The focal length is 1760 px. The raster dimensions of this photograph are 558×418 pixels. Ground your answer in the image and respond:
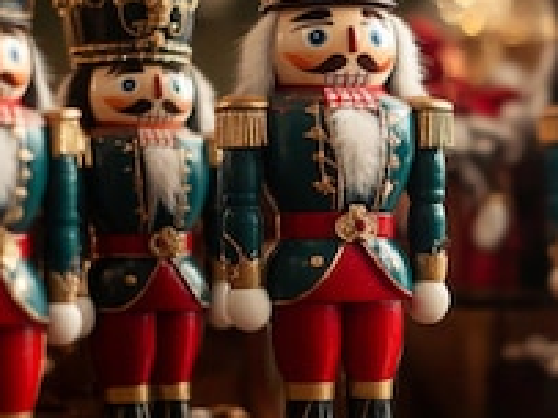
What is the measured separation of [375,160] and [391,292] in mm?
80

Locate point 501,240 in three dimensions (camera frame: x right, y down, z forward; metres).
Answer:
(0.17, 0.02, 1.31)

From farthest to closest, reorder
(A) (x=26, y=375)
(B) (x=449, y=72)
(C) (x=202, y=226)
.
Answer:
(B) (x=449, y=72) → (C) (x=202, y=226) → (A) (x=26, y=375)

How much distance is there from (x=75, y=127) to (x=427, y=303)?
24cm

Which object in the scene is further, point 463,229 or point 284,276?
point 463,229

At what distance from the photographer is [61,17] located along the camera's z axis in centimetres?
107

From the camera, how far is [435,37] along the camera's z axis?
1.39m

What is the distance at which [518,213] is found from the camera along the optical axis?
53.0 inches

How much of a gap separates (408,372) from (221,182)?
36 centimetres

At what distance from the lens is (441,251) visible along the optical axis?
1049 millimetres

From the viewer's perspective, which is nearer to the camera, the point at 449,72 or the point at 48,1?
the point at 48,1

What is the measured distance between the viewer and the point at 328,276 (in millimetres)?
1017

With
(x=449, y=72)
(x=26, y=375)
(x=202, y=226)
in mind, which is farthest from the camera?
(x=449, y=72)

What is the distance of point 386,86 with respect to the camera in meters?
1.05

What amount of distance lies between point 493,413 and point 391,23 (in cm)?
43

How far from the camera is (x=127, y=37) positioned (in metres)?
1.02

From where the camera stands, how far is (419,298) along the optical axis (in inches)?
41.1

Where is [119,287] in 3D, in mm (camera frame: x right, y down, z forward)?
(-94, 46, 1053)

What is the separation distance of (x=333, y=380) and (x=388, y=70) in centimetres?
19

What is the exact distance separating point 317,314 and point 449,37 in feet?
1.81

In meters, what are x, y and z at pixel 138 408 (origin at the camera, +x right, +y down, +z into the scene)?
(-0.08, 0.12, 1.07)

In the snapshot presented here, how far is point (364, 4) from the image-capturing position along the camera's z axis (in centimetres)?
102

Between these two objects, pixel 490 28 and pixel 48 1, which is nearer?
pixel 48 1
